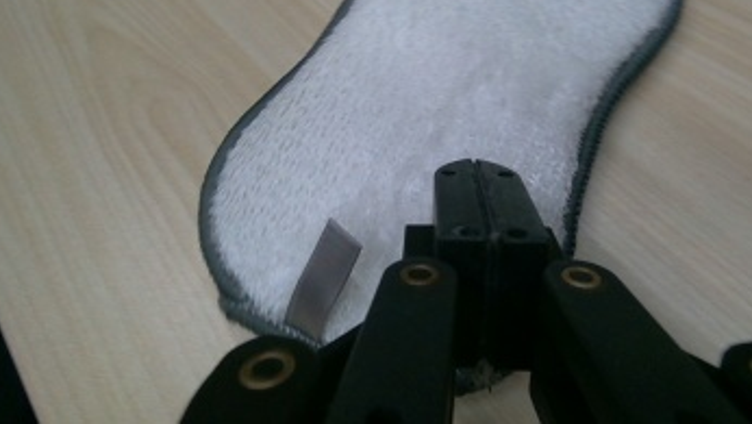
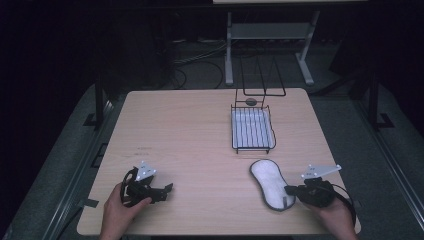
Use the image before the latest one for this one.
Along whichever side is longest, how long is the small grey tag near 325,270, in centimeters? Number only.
2.6

